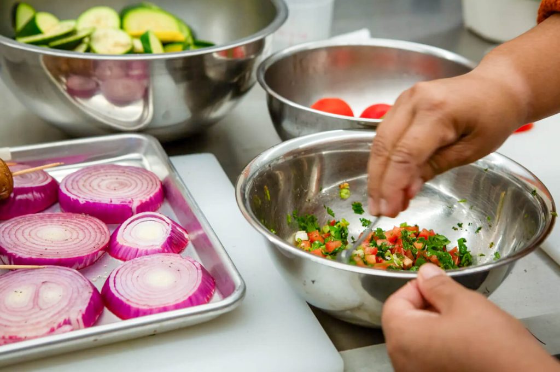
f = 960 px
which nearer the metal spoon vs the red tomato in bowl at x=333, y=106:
the metal spoon
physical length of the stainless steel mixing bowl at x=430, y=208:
259 mm
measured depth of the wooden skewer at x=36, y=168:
851 mm
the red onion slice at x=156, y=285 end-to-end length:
88 mm
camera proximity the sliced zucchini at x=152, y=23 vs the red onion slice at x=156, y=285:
the red onion slice
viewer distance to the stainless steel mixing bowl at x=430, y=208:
847 mm
